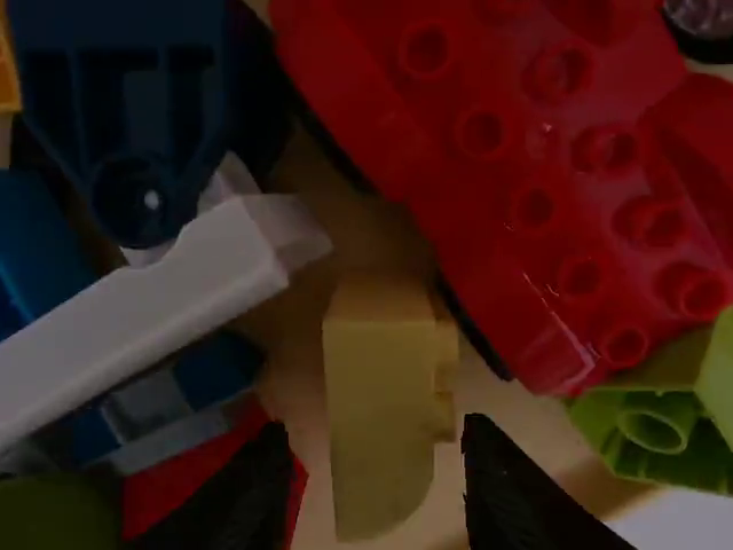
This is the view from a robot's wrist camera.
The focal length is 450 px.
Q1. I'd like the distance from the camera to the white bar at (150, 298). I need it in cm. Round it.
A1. 7 centimetres.

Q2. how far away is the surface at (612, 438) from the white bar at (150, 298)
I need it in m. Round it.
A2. 0.11 metres.

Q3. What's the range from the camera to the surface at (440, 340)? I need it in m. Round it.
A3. 0.08 metres.

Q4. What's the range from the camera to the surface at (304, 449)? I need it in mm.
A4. 122 millimetres.

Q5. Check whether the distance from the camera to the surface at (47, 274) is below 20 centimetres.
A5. Yes.

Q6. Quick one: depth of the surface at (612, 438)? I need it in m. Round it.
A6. 0.11 metres.

